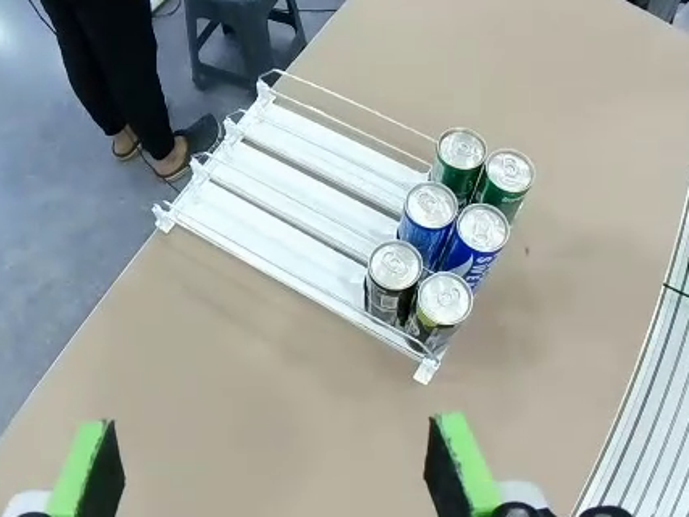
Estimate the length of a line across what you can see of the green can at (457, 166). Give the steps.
True size ≈ 4.8 cm
Endpoints: (435, 160), (480, 172)
Apparent size = √((480 - 435)² + (172 - 160)²) = 47 px
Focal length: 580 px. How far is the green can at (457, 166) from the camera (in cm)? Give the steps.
Depth = focal length · true size / apparent size = 580 · 4.8 / 47 = 59.2 cm
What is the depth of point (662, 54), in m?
0.781
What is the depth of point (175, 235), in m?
0.718
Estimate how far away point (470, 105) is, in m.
0.760
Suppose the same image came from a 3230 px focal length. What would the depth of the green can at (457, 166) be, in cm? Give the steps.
Depth = focal length · true size / apparent size = 3230 · 4.8 / 47 = 329.9 cm
